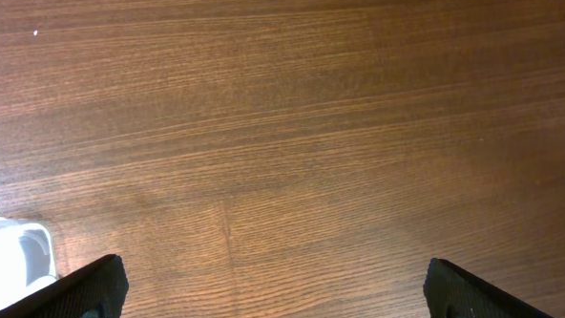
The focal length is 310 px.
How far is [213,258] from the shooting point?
0.251m

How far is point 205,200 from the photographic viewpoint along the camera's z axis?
258 millimetres

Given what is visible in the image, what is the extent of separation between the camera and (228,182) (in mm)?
262

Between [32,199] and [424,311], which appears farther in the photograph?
[424,311]

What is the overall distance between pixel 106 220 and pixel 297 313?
0.565 ft

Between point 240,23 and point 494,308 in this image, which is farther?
point 240,23

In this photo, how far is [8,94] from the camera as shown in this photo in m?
0.252

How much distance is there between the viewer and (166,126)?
0.264 m

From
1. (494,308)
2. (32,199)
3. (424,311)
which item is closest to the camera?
(494,308)

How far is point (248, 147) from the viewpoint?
0.883 feet

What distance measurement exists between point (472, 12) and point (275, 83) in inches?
8.73

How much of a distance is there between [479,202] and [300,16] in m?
0.241

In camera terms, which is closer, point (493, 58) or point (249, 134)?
point (249, 134)

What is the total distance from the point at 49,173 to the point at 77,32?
0.126 m

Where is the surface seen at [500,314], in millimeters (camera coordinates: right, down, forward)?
(46, 33, 66)

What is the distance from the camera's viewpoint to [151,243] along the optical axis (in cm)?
24.7

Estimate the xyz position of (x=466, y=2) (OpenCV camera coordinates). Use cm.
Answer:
(19.0, -16.2, 32.2)

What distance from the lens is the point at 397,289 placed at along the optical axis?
264 millimetres

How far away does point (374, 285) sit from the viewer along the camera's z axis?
0.262 m

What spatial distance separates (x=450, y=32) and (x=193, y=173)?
286mm

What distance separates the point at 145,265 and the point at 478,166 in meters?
0.306

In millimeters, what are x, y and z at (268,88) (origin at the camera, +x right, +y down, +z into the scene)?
(-13, -64, 280)

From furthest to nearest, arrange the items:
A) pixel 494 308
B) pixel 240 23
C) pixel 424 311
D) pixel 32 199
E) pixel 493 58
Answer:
1. pixel 493 58
2. pixel 240 23
3. pixel 424 311
4. pixel 32 199
5. pixel 494 308
